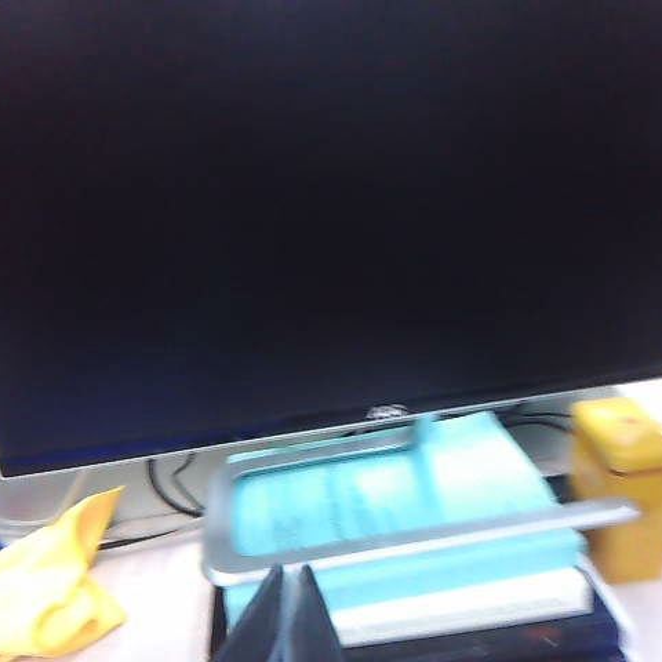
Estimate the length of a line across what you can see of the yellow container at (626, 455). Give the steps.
Actual size ≈ 15.1 cm
Opposite edges: (624, 581), (628, 399)
Size in the image = sqrt((628 - 624)^2 + (581 - 399)^2) = 182 px
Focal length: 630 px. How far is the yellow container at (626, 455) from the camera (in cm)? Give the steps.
Distance = focal length * actual size / size in the image = 630 * 15.1 / 182 = 52.3 cm
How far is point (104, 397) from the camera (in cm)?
42.2
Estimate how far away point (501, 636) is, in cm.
43.7
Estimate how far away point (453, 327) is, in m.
0.46
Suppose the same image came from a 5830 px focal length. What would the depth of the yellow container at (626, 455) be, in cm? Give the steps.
Distance = focal length * actual size / size in the image = 5830 * 15.1 / 182 = 483.7 cm
